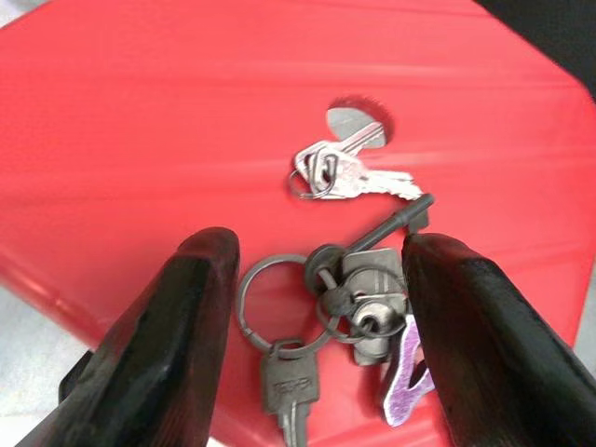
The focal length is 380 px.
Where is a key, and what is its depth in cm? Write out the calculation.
Position in the image: (289, 381)
Opposite edges: (263, 395), (319, 392)
Size in the image = sqrt((319 - 263)**2 + (395 - 392)**2) = 56 px
True size ~ 1.7 cm
Distance from the camera = focal length * true size / size in the image = 380 * 1.7 / 56 = 11.5 cm
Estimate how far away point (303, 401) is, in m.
0.11
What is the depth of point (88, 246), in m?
0.12
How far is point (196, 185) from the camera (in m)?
0.14
